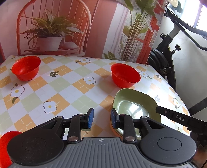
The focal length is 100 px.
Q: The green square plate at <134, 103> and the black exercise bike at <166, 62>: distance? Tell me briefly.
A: It's about 63.3 centimeters.
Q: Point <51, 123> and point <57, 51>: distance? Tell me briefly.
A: It's about 51.9 centimeters.
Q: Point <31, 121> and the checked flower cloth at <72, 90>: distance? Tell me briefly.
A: It's about 15.8 centimeters.
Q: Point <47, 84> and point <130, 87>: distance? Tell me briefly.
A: It's about 30.2 centimeters.
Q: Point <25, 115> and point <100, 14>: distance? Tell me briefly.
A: It's about 54.7 centimeters.
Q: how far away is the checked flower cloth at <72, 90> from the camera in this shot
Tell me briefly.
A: Maybe 29.4 centimeters.
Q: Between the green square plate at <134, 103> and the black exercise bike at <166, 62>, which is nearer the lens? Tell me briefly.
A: Going with the green square plate.
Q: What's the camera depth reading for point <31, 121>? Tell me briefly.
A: About 18.6 centimeters from the camera.
